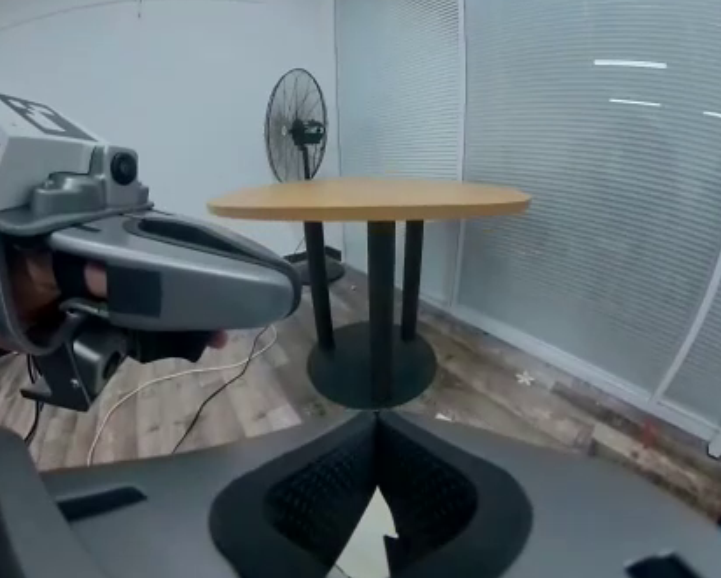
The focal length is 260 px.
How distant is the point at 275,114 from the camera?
1525mm

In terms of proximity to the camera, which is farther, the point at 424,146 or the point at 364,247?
the point at 364,247

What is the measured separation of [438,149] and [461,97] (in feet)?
0.91

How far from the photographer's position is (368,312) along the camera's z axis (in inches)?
58.26

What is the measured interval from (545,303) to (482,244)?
0.40 m

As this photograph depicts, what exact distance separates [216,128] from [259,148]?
1.046 ft

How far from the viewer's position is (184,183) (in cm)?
150.0

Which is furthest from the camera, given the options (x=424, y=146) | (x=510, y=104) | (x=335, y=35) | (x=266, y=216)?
(x=335, y=35)

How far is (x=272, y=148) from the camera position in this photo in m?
1.61

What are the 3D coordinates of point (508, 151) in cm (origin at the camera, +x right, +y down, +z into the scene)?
(61.2, -57.4, 93.7)

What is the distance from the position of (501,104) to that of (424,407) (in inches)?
49.22

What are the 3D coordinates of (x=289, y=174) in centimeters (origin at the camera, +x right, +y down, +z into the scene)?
(-49.6, -79.1, 172.8)

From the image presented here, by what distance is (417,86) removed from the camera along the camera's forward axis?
1.16 meters

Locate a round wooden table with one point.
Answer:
[371,200]

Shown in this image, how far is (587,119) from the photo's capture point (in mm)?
650

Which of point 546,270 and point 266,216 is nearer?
point 266,216

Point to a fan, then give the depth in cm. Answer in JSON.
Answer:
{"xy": [298, 126], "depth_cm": 152.8}

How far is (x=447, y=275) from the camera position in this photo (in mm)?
1419

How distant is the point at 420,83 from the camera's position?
1133 mm
